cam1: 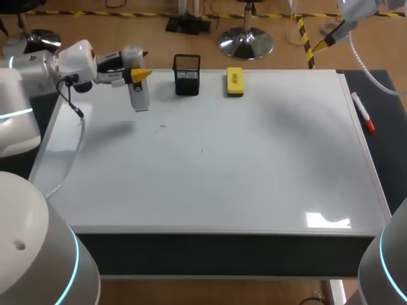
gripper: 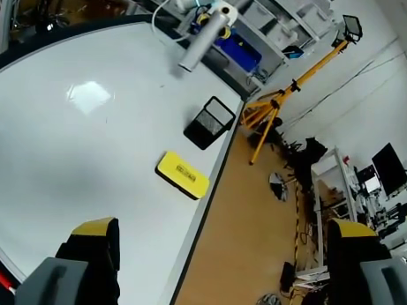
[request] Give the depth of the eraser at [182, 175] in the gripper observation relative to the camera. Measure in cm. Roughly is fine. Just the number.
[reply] 36
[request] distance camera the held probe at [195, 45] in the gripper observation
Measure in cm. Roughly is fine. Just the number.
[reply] 43
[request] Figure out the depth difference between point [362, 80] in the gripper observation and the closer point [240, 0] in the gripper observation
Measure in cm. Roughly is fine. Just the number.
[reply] 39
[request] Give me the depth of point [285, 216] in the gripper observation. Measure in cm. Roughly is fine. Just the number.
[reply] 184
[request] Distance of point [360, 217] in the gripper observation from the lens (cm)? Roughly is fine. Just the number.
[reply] 120
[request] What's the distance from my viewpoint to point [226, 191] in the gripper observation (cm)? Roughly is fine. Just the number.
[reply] 157
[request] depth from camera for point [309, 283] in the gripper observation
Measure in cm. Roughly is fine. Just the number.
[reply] 130
